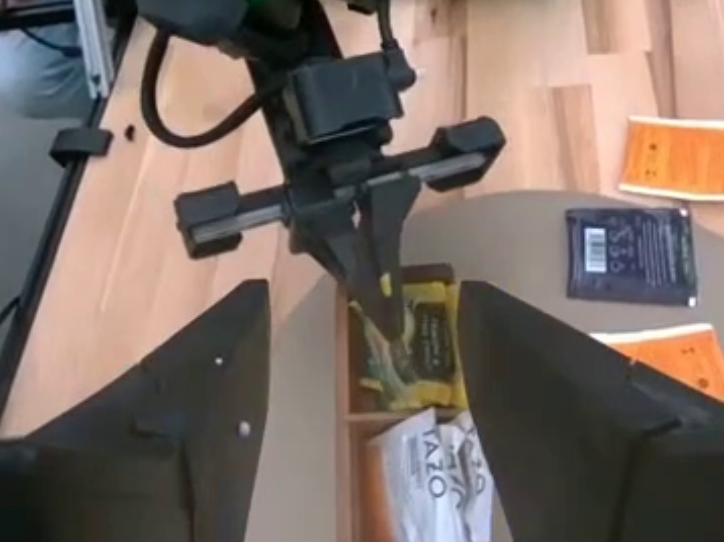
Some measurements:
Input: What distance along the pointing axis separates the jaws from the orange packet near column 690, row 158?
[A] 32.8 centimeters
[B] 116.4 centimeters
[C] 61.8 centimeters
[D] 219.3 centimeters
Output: A
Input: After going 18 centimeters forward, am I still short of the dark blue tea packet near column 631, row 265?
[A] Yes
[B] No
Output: A
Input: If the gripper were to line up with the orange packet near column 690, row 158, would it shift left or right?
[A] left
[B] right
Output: B
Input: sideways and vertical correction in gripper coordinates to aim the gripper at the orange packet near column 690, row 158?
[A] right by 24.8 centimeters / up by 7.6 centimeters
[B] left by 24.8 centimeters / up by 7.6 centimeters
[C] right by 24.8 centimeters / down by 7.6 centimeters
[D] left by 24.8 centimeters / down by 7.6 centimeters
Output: C
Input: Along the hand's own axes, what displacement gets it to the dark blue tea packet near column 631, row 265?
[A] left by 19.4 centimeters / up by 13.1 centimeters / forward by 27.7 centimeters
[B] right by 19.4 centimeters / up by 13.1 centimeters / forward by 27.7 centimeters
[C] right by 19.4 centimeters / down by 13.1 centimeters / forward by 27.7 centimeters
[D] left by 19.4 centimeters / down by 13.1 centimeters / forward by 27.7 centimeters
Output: C
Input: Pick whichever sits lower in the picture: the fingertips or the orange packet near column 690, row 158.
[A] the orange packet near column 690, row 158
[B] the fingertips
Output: B
